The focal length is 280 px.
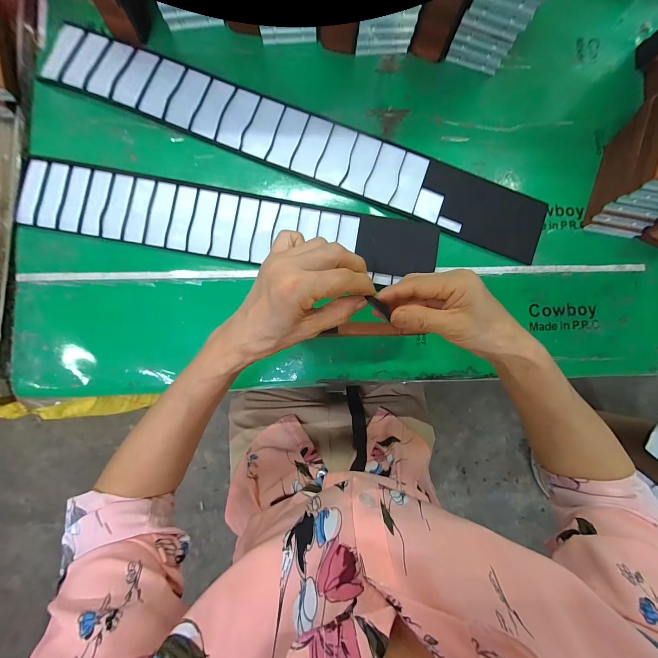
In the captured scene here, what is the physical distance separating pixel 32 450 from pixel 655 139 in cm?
167.6

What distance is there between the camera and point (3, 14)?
0.388m

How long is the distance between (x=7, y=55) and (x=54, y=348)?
0.401 metres

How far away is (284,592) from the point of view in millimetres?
165

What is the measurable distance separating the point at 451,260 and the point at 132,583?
0.458 metres

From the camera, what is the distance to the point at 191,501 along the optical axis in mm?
1002

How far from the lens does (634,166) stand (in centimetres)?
36.3

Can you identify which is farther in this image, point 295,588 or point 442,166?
point 442,166

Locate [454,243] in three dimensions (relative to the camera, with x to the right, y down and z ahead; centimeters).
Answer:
(18.0, -12.3, 40.6)

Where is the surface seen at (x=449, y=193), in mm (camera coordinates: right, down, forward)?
(175, -196, 408)

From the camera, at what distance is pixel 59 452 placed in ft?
3.297

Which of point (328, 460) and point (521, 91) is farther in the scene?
point (521, 91)

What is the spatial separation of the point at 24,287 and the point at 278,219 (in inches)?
13.41

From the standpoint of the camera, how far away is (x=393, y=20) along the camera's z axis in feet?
1.268

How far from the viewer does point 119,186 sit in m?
0.382

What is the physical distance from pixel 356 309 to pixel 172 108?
0.415 meters

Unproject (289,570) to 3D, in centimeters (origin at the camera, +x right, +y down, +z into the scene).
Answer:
(-2.4, 15.0, 17.5)

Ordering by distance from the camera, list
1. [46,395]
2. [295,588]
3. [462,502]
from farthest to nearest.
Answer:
[462,502] > [46,395] > [295,588]

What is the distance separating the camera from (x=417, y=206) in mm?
401

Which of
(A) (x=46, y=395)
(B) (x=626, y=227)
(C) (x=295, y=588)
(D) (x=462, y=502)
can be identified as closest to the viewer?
(C) (x=295, y=588)

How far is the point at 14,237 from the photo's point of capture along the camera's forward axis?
0.371 m

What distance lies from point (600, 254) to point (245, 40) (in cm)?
62.7

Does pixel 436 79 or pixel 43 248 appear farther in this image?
pixel 436 79
